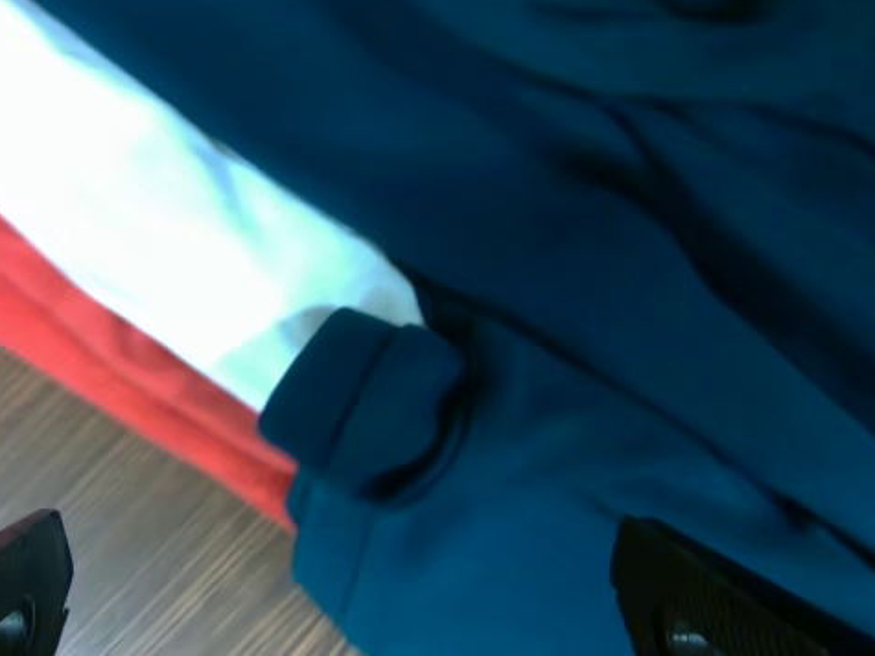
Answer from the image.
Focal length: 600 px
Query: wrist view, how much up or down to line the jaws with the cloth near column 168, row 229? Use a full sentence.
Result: In the end effector's frame, the cloth near column 168, row 229's up/down displacement from the approach line is 25 mm up.
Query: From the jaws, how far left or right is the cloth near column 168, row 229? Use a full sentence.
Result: The lateral move that lines the hand up with the cloth near column 168, row 229 is 53 mm to the left.
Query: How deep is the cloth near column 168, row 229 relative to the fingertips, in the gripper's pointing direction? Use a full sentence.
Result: The cloth near column 168, row 229 lies ahead of the gripper tips, along the gripper axis, by 94 mm.
